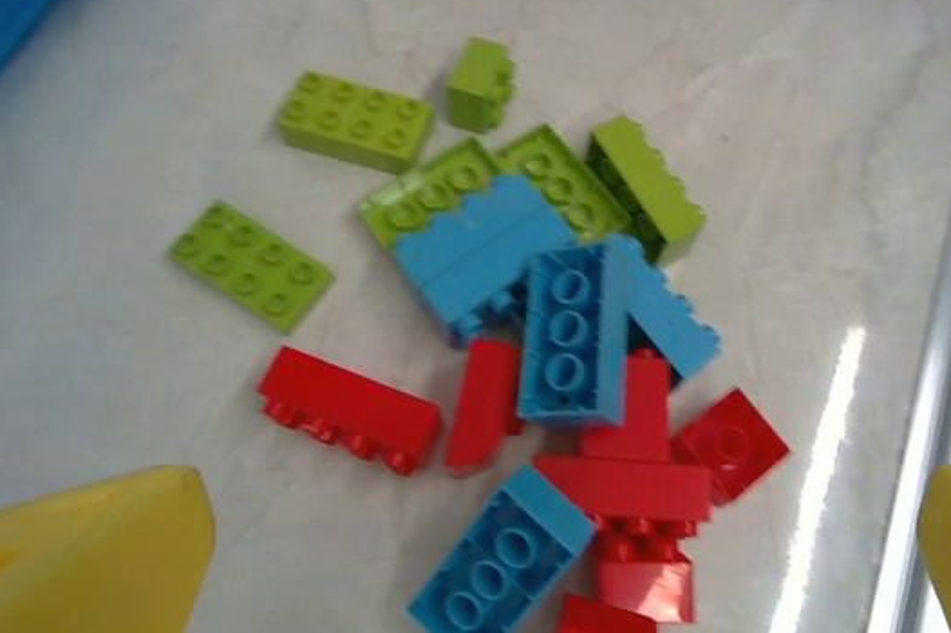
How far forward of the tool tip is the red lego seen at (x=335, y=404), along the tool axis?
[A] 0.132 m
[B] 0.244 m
A
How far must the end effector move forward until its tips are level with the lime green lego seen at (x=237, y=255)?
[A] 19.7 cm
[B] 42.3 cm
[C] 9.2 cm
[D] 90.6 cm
A
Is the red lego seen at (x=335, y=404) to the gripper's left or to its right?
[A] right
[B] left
B
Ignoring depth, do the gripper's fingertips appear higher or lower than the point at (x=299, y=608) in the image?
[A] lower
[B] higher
B
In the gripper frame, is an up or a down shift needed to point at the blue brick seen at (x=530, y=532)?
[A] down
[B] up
A
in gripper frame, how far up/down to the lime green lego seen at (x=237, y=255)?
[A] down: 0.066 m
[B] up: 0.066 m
A
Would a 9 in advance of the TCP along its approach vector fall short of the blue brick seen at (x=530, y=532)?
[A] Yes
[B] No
B
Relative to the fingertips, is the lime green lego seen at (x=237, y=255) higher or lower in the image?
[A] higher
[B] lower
A
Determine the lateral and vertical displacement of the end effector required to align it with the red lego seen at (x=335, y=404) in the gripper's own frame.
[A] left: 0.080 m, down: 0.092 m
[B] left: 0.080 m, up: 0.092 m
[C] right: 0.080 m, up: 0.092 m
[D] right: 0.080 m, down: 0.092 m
A
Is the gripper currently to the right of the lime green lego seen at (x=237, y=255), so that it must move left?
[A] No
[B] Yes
B
